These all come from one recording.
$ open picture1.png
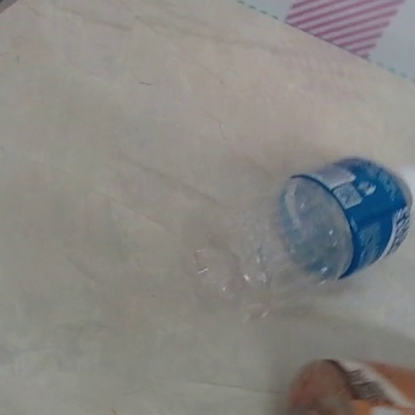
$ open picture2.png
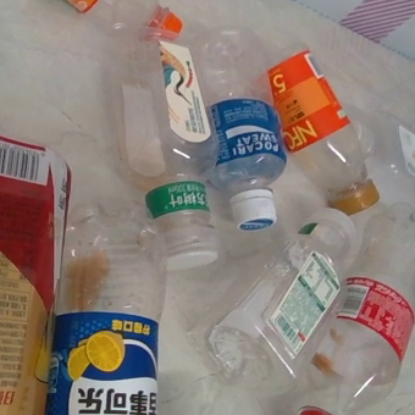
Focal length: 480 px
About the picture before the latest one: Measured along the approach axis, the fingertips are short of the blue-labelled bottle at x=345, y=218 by 5.6 inches.
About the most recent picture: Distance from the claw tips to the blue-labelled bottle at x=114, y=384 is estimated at 5.3 inches.
